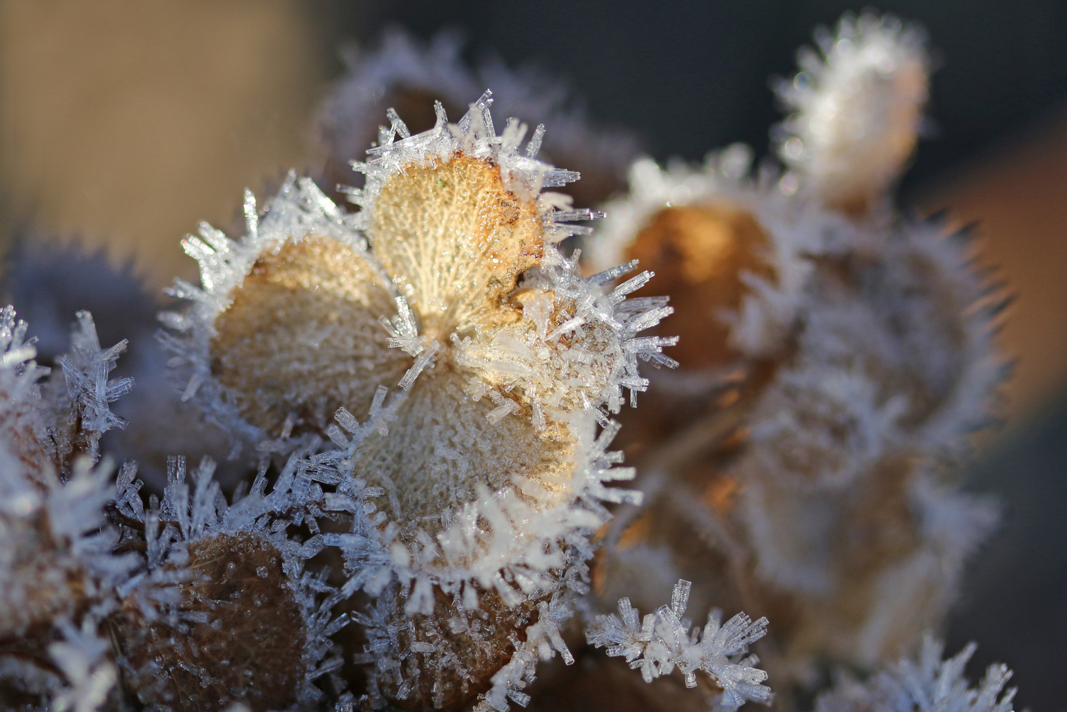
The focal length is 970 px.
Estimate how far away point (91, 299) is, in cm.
7.1
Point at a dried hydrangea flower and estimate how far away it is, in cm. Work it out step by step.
Pixel: (809, 406)
Endpoints: (841, 656), (846, 27)
Apparent size = √((846 - 841)² + (656 - 27)²) = 629 px
True size ≈ 5.1 cm
Depth = focal length × true size / apparent size = 970 × 5.1 / 629 = 7.9 cm
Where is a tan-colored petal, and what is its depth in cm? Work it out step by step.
Pixel: (306, 336)
Endpoints: (242, 415), (366, 260)
Apparent size = √((366 - 242)² + (415 - 260)²) = 198 px
True size ≈ 1.1 cm
Depth = focal length × true size / apparent size = 970 × 1.1 / 198 = 5.4 cm
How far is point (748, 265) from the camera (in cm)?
7.6
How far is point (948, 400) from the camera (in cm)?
8.0
